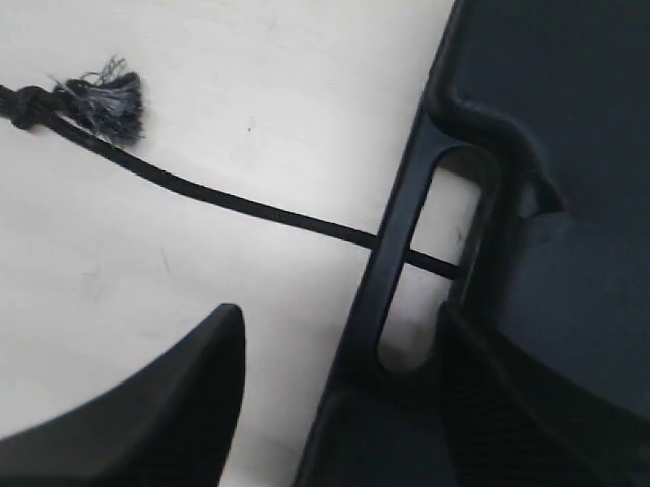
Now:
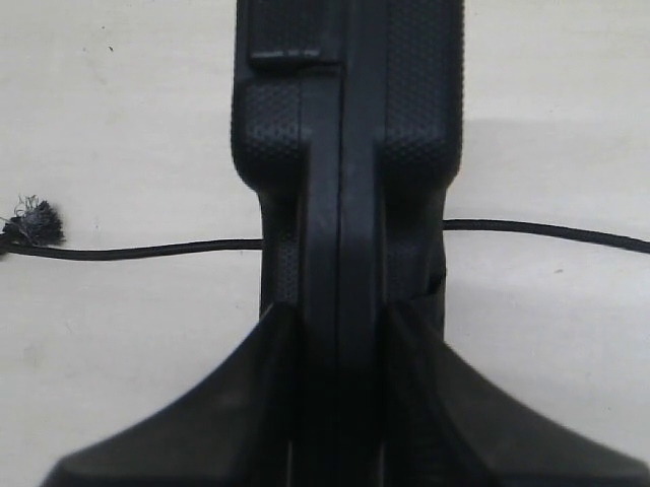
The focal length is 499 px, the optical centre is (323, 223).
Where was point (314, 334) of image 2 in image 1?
moved
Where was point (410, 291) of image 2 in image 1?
moved
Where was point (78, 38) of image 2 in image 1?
out of view
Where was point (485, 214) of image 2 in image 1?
out of view
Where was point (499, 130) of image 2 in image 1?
out of view
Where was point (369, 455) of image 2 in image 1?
moved
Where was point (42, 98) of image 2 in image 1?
out of view
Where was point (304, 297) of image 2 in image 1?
moved
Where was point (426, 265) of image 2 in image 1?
moved
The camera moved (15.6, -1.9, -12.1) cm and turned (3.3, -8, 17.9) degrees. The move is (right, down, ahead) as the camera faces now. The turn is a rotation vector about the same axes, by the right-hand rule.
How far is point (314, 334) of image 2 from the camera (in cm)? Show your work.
Same point in image 1: it moved, so can't triangulate
Depth ≈ 10.9 cm
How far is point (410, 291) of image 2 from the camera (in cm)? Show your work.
Same point in image 1: it moved, so can't triangulate
Depth ≈ 13.6 cm
